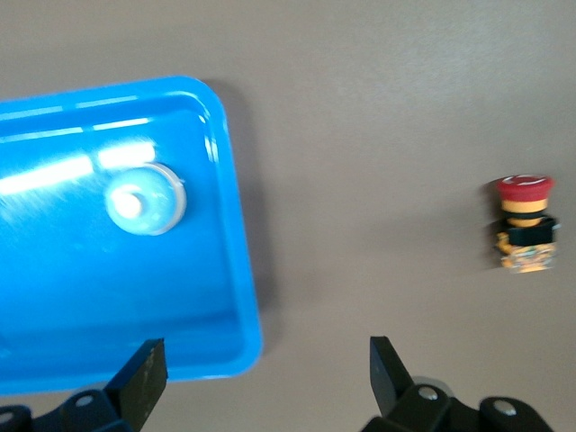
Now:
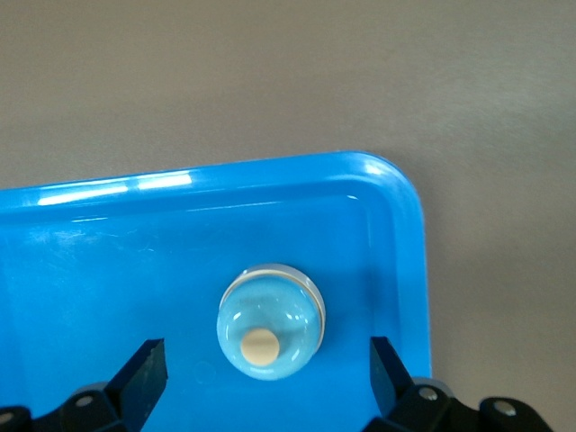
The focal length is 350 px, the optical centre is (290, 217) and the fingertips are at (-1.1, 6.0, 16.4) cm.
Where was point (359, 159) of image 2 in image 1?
[185, 81]
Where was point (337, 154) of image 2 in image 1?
[171, 78]
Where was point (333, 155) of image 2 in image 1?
[168, 79]
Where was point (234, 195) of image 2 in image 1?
[108, 112]
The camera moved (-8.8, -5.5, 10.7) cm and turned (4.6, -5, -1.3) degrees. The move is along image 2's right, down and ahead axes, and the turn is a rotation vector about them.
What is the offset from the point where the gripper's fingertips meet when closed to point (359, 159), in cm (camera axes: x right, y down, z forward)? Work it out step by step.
Match in image 1: (185, 81)
Lens distortion: small
With the camera's turn undone = (185, 81) rotated by (-4.6, 5, 1.3) degrees = (223, 113)
Shift in x = 223 − 359 = -136 px
Pixels from centre = 223 − 290 = -67 px
Depth = (focal length × move right − pixels from centre × move ahead) ÷ shift = (350 × (-8.8) − (-67) × 10.7) ÷ (-136) = (-3080 − (-716.9)) ÷ (-136) = -2363.1 ÷ (-136) = 17.4 cm
Right of the camera = (x − centre x) × depth ÷ focal length = (359 − 290) × 17.4 ÷ 350 = 3.4 cm
Down from the camera = (y − centre y) × depth ÷ focal length = (159 − 217) × 17.4 ÷ 350 = -2.9 cm
Offset = (right, down, depth) − fingertips = (3.4, -2.9, 17.4) − (-1.1, 6.0, 16.4) = (4.5, -8.9, 1.0) cm
Is that point where the fingertips would close? no
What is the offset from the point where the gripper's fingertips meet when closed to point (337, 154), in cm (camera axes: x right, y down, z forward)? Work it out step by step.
Match in image 1: (171, 78)
Lens distortion: small
With the camera's turn undone = (171, 78) rotated by (-4.6, 5, 1.3) degrees = (210, 110)
Shift in x = 210 − 337 = -127 px
Pixels from centre = 210 − 290 = -80 px
Depth = (focal length × move right − pixels from centre × move ahead) ÷ shift = (350 × (-8.8) − (-80) × 10.7) ÷ (-127) = (-3080 − (-856)) ÷ (-127) = -2224 ÷ (-127) = 17.5 cm
Right of the camera = (x − centre x) × depth ÷ focal length = (337 − 290) × 17.5 ÷ 350 = 2.4 cm
Down from the camera = (y − centre y) × depth ÷ focal length = (154 − 217) × 17.5 ÷ 350 = -3.1 cm
Offset = (right, down, depth) − fingertips = (2.4, -3.1, 17.5) − (-1.1, 6.0, 16.4) = (3.5, -9.1, 1.1) cm
Is that point where the fingertips would close? no
